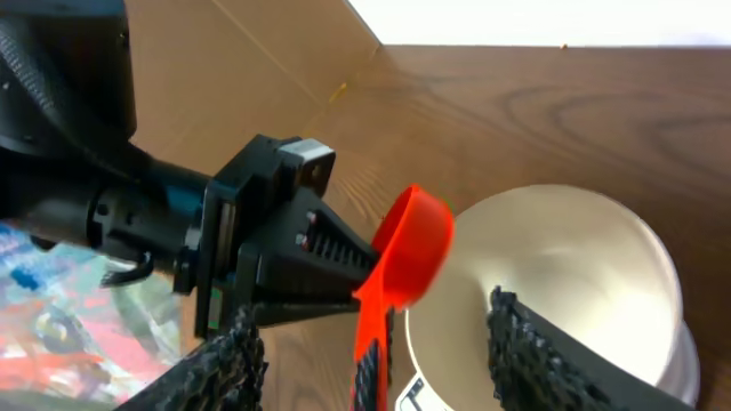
- what is distance of the surface at x=451, y=373 to the camera
In centimetres, please. Roughly is fine. Just the number.
= 27
- In this image, is the surface at x=273, y=391 over 30 cm away from the camera?
= yep
- please estimate depth for the surface at x=575, y=73
In centimetres, please. Roughly is fine. Just the number.
= 45
